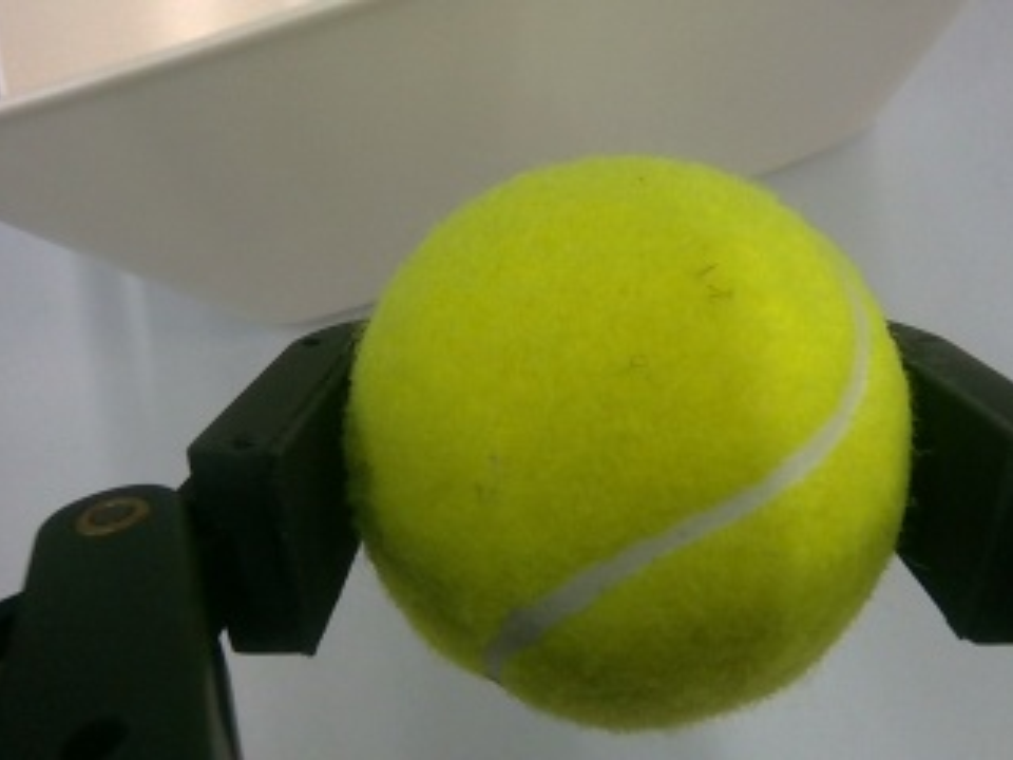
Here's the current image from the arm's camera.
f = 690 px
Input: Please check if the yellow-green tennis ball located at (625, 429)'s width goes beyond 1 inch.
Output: Yes
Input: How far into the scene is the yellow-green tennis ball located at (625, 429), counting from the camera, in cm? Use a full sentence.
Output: From the lens, the yellow-green tennis ball located at (625, 429) is about 6.7 centimetres away.
